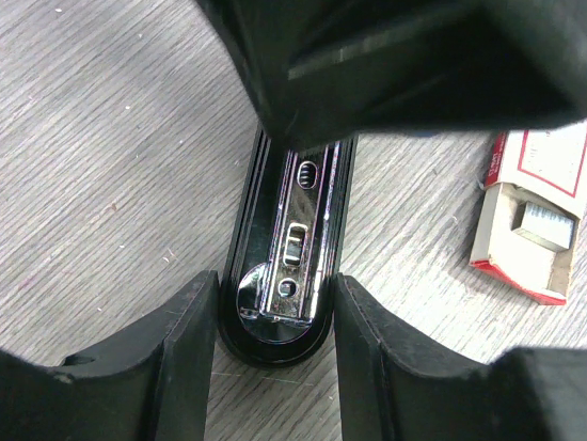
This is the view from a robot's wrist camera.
which nearer the surface at (352, 0) or the surface at (408, 198):
surface at (352, 0)
lens-to-surface at (344, 221) distance (mm):
154
the surface at (219, 273) depth (mm):
154
the surface at (494, 345) depth from viewpoint (mm):
159
camera depth of the surface at (273, 45) (mm):
76
Euclidean distance the surface at (219, 273) to the surface at (273, 45) (mm):
96
